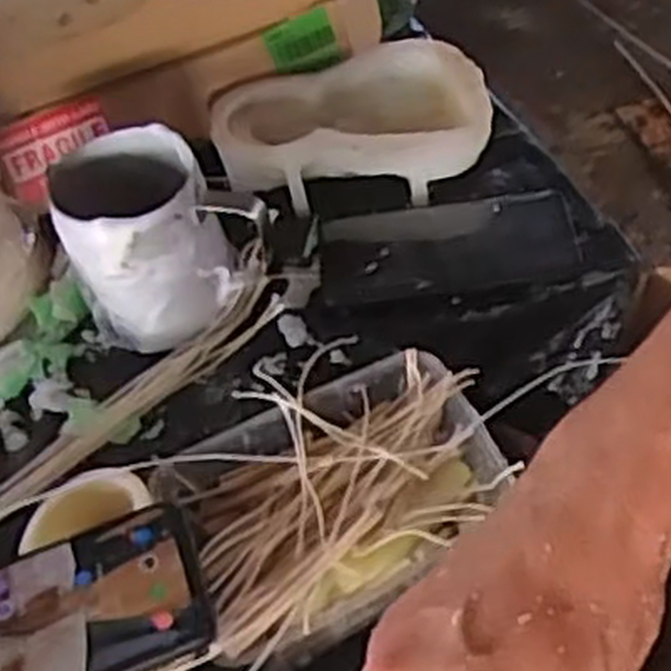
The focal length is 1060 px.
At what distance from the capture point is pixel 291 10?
713 millimetres

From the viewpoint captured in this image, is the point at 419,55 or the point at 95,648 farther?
the point at 419,55

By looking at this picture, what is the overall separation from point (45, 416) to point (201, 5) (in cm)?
26.0

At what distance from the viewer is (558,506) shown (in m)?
0.34

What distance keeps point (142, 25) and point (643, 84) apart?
137.8 centimetres

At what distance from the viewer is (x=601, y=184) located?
168.7 cm

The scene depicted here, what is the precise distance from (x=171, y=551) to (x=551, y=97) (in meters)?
1.50

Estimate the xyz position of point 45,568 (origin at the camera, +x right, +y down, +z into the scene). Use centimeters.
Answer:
(-12.9, 10.4, 50.1)

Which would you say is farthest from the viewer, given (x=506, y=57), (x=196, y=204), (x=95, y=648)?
(x=506, y=57)

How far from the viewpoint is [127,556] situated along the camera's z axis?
1.645 feet

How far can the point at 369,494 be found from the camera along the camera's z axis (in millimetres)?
537

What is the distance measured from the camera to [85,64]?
25.99 inches

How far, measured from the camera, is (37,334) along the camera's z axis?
2.169ft

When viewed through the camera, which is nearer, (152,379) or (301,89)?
(152,379)

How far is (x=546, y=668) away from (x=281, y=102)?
18.85 inches

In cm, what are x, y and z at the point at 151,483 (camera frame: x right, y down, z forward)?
(-9.3, 7.4, 55.6)

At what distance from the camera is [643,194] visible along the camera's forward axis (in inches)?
65.06

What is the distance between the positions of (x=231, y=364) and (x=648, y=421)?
1.041ft

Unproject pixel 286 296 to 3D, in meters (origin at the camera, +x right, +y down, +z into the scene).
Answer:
(-0.030, -0.025, 0.652)

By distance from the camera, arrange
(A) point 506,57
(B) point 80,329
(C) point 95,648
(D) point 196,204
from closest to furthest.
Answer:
(C) point 95,648, (D) point 196,204, (B) point 80,329, (A) point 506,57

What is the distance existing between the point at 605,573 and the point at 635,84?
5.401 feet

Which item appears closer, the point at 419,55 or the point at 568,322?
the point at 568,322

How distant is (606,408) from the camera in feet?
1.16
